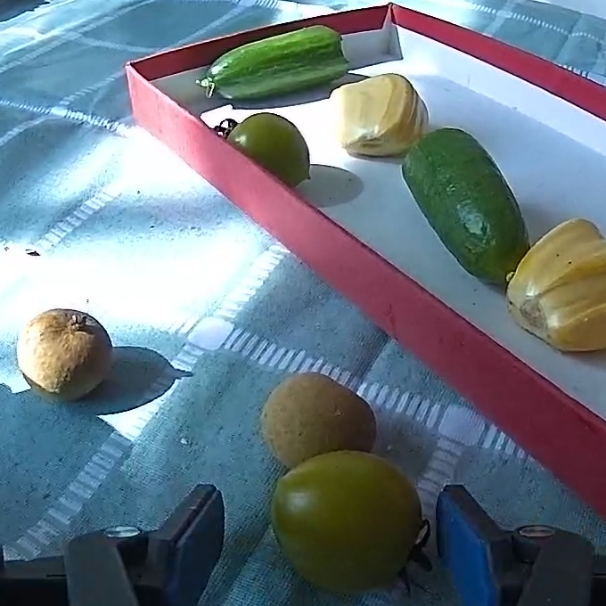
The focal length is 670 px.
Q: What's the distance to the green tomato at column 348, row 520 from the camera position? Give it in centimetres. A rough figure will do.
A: 15 cm
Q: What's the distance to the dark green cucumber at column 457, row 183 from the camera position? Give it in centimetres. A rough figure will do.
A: 24 cm
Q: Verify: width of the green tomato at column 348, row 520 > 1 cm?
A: Yes
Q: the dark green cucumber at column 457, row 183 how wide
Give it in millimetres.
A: 32 mm
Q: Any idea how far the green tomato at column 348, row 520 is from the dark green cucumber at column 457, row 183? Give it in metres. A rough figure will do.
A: 0.14 m
